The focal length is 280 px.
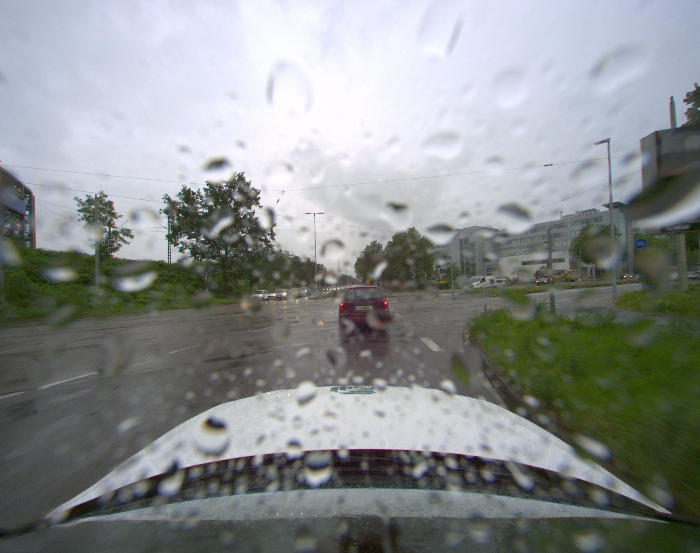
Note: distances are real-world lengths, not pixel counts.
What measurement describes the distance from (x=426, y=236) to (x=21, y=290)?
6535 centimetres

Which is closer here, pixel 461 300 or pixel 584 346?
pixel 584 346

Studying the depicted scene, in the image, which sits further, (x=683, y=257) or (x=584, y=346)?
(x=683, y=257)

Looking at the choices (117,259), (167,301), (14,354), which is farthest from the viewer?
(117,259)

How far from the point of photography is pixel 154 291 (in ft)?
111

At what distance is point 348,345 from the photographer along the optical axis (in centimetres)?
811

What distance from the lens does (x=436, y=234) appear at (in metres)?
26.8

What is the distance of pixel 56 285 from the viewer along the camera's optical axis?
2360 cm

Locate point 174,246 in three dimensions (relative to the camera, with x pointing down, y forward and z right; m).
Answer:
(-4.57, 43.06, -27.33)

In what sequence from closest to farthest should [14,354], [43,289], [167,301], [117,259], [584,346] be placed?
[584,346] → [14,354] → [43,289] → [167,301] → [117,259]

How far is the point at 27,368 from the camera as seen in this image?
5.88 m

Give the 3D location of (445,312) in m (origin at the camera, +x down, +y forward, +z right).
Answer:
(1.68, 13.06, 4.54)

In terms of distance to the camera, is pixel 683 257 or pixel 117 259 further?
pixel 117 259

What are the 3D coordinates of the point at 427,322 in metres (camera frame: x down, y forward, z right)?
(1.68, 10.14, 2.84)

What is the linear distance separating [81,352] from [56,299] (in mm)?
19374

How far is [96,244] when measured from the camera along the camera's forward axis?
94.6 feet

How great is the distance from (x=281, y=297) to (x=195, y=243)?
2258 centimetres

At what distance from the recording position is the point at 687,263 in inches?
559

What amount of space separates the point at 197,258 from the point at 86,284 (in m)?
23.4

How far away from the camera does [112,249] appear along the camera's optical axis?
30460mm

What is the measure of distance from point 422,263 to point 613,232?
53.2 metres

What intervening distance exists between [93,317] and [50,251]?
16.2 metres

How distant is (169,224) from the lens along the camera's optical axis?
155 feet
